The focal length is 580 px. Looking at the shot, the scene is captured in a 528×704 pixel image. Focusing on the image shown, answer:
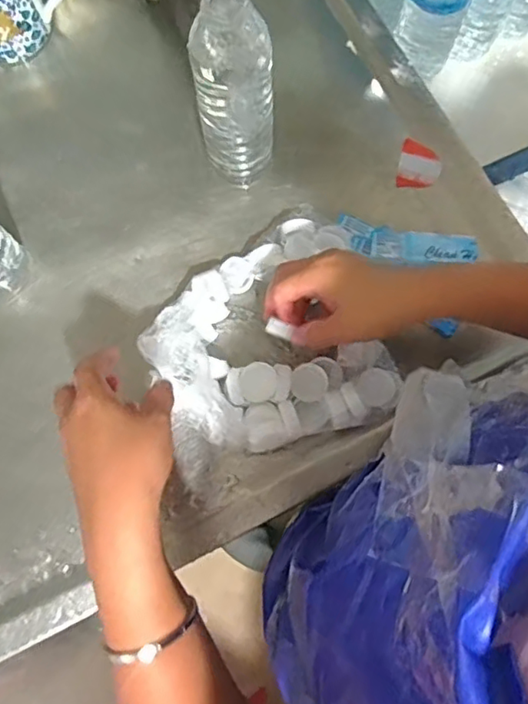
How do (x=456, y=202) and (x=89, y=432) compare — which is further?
(x=456, y=202)

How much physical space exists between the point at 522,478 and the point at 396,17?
1.726 feet

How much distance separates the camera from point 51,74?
1.996 feet

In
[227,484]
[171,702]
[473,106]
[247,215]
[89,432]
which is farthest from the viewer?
[473,106]

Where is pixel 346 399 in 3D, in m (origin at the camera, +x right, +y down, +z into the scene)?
(0.066, 0.037, 0.473)

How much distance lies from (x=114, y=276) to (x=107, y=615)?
0.985 ft

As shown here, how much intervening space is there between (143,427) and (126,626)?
107mm

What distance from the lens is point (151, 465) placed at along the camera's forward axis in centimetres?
35.4

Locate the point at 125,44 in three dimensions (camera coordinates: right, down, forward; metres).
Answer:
(-0.138, -0.307, 0.560)

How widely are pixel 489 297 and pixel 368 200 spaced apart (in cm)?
18.2

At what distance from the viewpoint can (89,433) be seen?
1.196 ft

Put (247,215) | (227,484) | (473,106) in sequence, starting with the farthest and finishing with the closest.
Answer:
(473,106), (247,215), (227,484)

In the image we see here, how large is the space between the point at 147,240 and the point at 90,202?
0.073 metres

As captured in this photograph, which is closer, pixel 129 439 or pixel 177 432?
pixel 129 439

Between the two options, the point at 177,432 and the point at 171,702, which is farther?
the point at 177,432

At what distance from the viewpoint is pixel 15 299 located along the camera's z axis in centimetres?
53.3

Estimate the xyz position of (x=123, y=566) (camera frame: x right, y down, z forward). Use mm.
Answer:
(-77, 117, 332)

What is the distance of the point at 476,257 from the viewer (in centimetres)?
53.2

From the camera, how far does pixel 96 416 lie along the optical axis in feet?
1.207

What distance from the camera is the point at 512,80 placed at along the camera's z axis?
1.981 ft

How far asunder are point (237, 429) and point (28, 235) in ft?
0.891

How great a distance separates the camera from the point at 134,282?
0.531 m

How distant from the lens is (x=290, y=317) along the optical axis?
0.459 m
